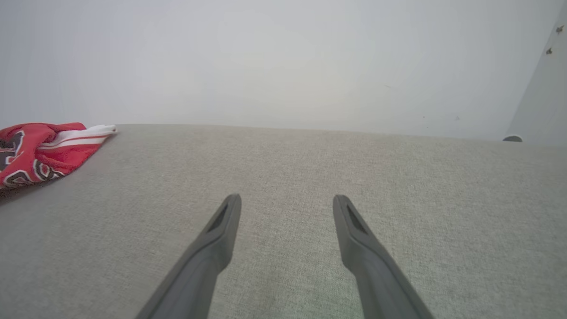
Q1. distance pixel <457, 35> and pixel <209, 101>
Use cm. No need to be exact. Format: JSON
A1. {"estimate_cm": 55}

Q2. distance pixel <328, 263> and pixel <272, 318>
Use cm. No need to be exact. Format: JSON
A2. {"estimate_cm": 5}

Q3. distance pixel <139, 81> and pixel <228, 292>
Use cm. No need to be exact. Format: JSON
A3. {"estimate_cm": 68}

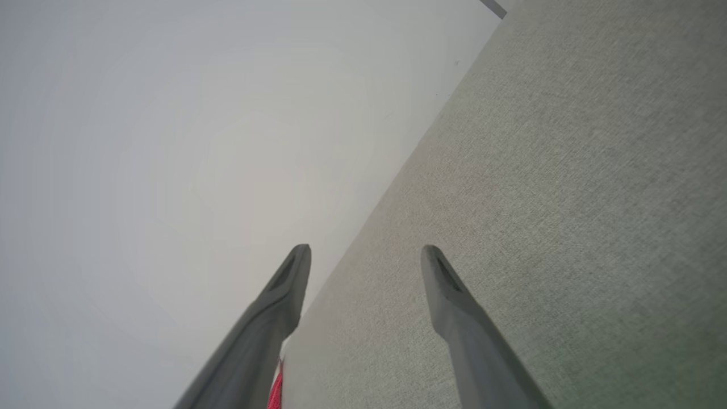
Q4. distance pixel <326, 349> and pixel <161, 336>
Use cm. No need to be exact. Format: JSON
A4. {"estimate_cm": 77}

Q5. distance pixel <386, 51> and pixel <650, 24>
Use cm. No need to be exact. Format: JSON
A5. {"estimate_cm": 42}

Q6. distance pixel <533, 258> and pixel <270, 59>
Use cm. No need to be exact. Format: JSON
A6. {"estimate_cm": 52}

